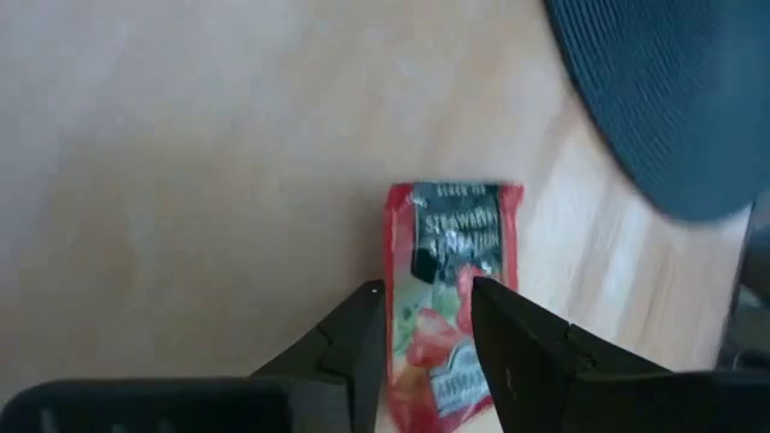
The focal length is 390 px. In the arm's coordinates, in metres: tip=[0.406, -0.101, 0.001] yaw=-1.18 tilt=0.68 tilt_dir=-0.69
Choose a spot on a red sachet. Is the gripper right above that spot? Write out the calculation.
Red sachet: at (450, 220)
Spot straight below the gripper: (424, 287)
Gap right in the image ≈ 0.004 m
Gap up in the image ≈ 0.019 m
Image right, in the arm's axes = (cos(yaw), sin(yaw)) = (cos(-1.18), sin(-1.18)) = (0.381, -0.925)
Image up, in the arm's axes = (-sin(yaw), cos(yaw)) = (0.925, 0.381)
Move = gap right × image right + gap up × image up = 0.004 × (0.381, -0.925) + 0.019 × (0.925, 0.381) = (0.019, 0.004) m
Goal = tip + move = (0.406, -0.101) + (0.019, 0.004) = (0.425, -0.097) m
Length of the move = √(0.019² + 0.004²) = 0.019 m
Lined up (within 0.02 m)? 0.019 < 0.02, so yes
